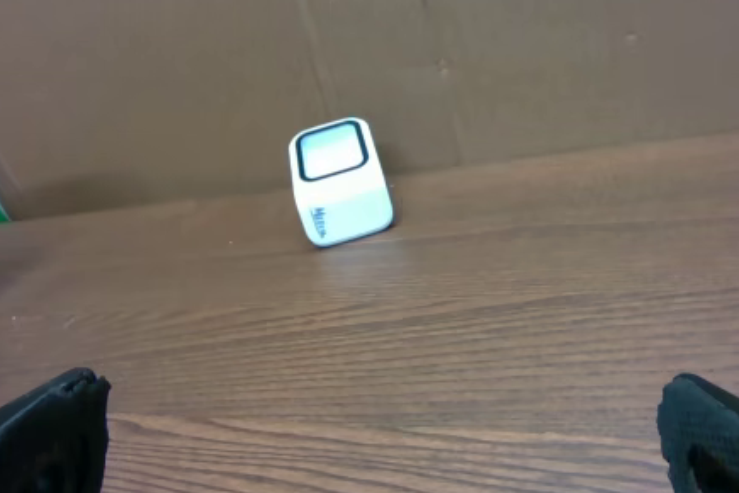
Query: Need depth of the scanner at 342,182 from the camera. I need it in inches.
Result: It's about 21.0 inches away.
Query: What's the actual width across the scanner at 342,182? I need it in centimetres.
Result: 9.1 centimetres
